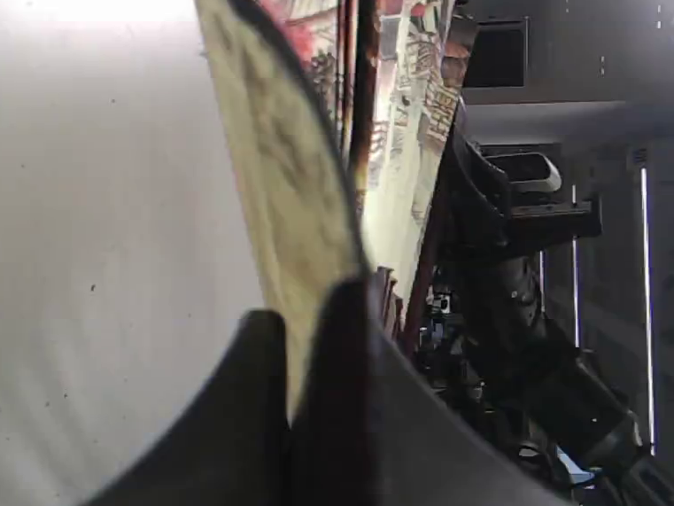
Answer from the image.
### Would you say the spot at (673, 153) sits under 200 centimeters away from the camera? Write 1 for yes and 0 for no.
0

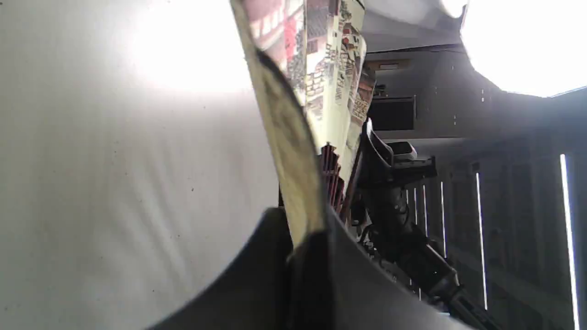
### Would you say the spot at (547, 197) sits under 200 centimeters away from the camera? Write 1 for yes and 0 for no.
0

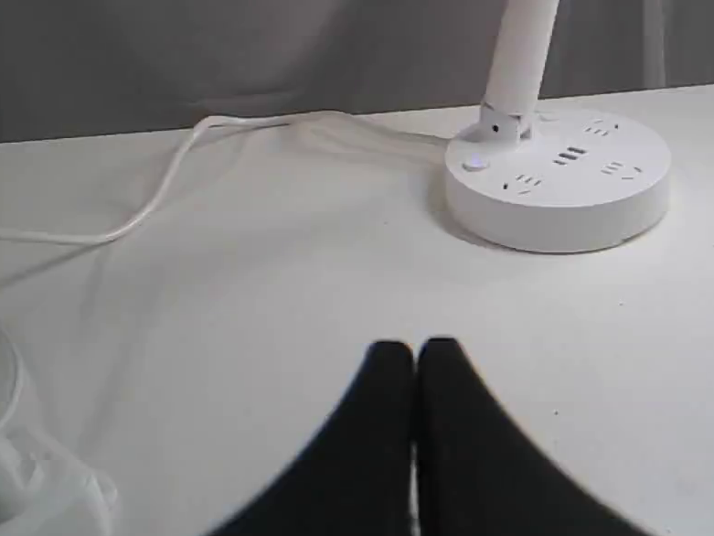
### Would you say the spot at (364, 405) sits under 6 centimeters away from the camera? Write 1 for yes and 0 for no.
0

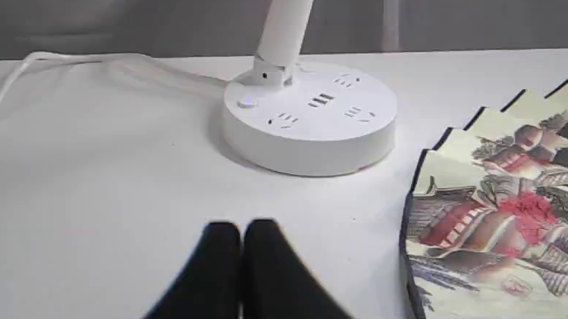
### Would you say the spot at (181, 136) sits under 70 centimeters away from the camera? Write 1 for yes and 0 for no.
1

